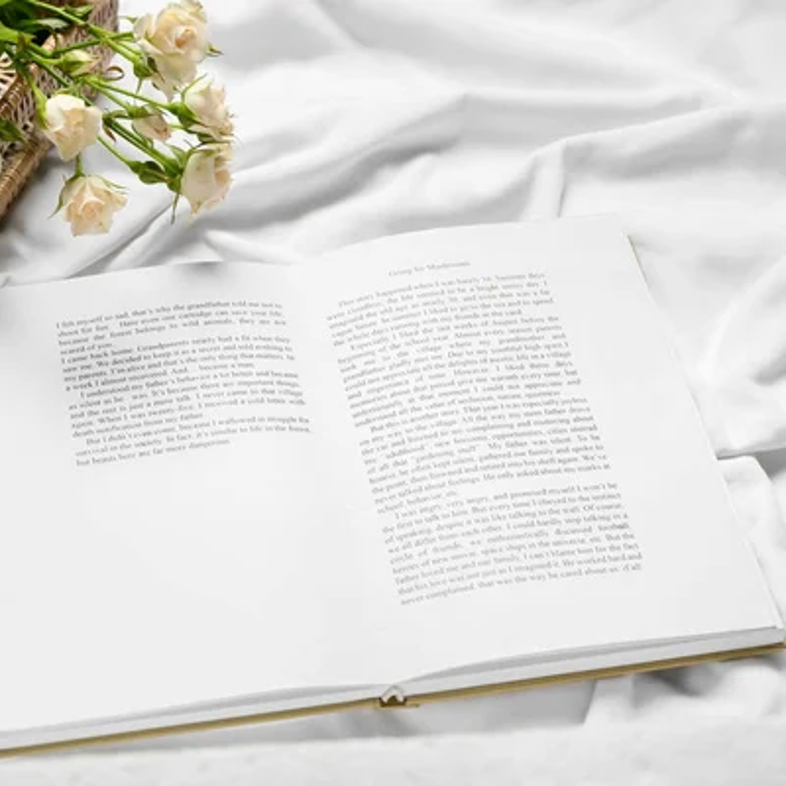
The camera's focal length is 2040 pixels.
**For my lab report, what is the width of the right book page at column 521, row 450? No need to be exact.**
roughly 159 millimeters

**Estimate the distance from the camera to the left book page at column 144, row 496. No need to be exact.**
roughly 896 millimeters

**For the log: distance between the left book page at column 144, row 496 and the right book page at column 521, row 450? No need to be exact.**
roughly 169 millimeters

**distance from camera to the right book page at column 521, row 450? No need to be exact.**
roughly 908 millimeters

